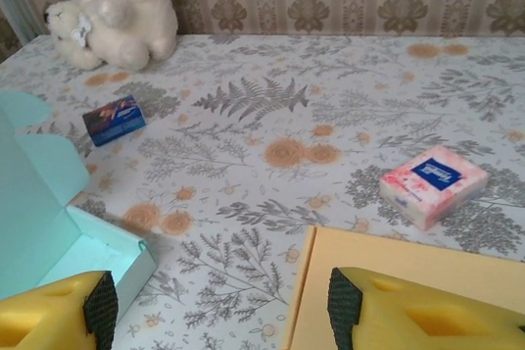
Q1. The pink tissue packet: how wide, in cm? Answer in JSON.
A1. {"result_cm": 7.8}

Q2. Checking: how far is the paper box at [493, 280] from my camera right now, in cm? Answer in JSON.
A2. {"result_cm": 24.9}

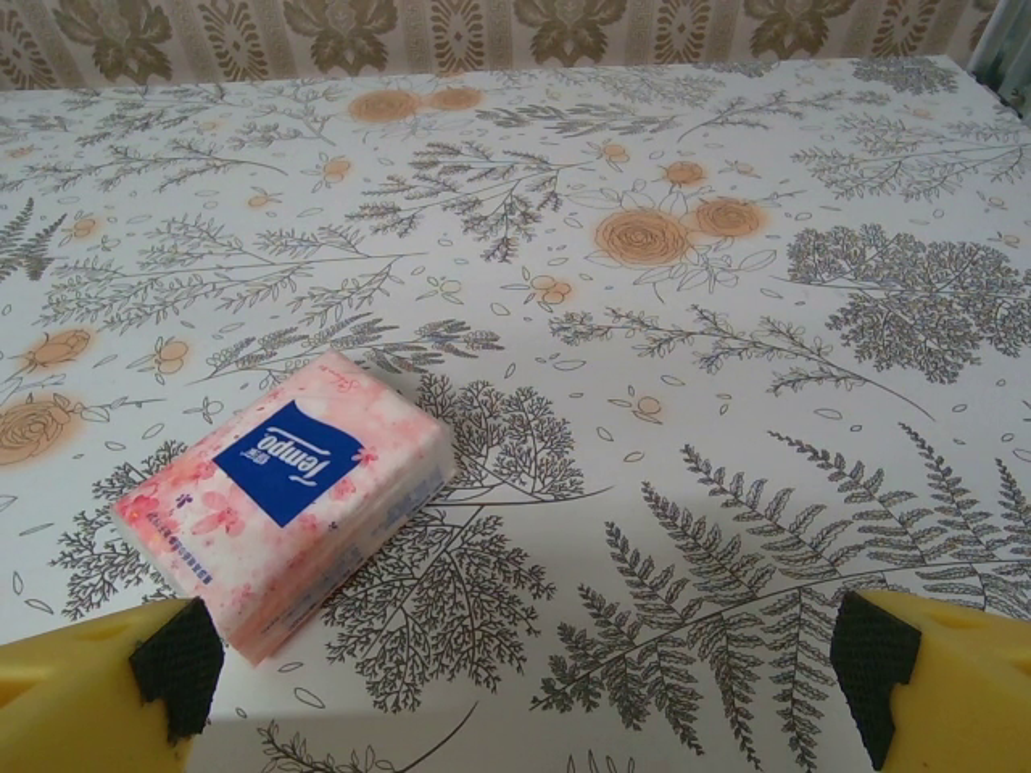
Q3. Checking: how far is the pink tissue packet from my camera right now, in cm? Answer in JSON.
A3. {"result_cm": 15.8}

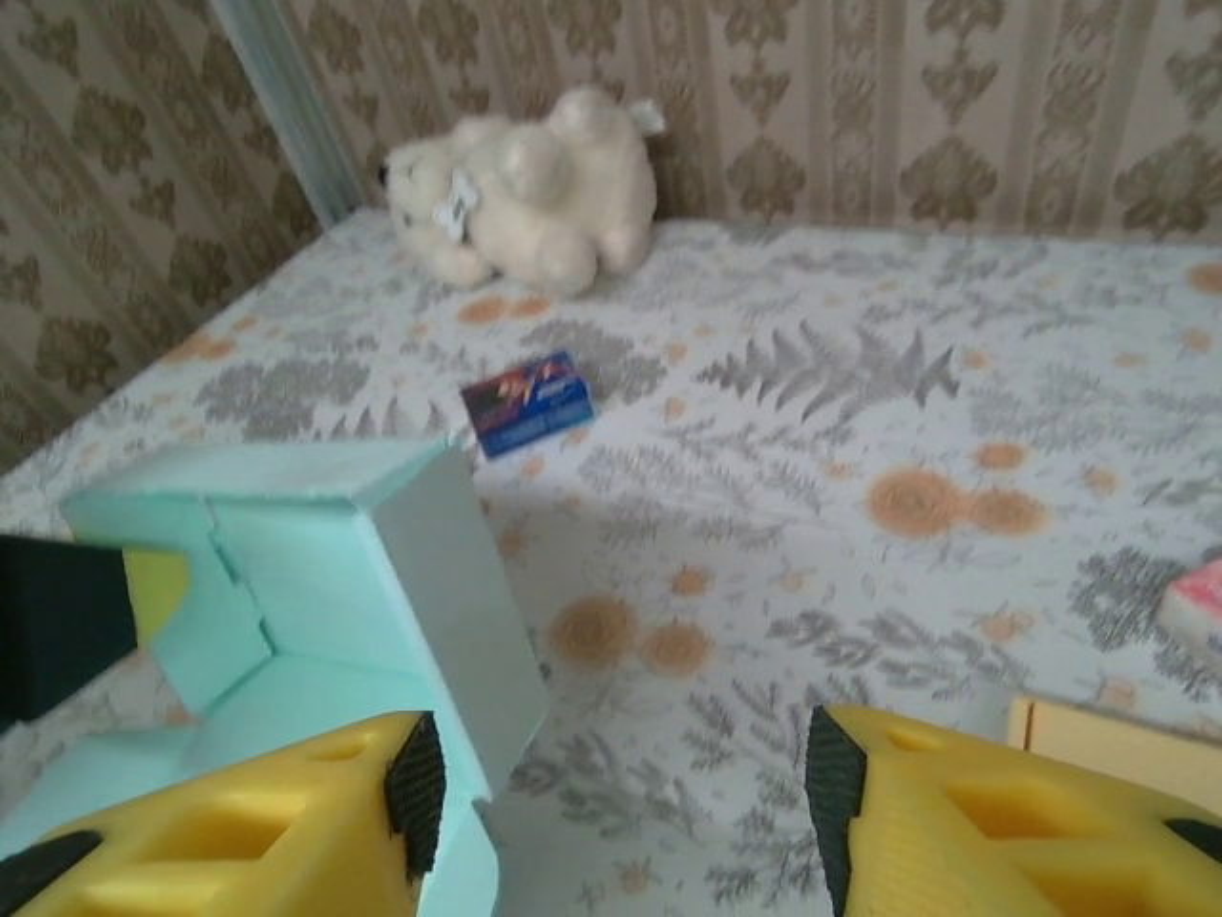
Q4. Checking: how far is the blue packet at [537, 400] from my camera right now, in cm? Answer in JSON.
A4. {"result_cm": 45.1}

